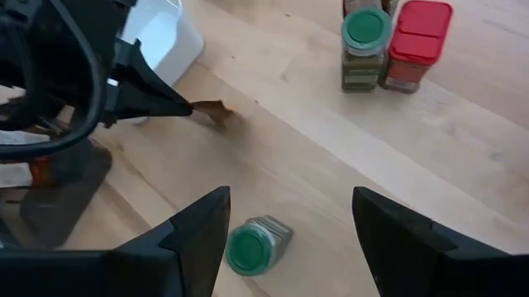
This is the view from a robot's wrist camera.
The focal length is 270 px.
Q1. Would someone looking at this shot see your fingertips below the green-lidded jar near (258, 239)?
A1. no

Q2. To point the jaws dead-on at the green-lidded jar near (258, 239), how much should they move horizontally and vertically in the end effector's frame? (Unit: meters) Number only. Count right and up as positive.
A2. (-0.017, -0.102)

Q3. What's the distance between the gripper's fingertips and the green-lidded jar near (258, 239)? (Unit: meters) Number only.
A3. 0.142

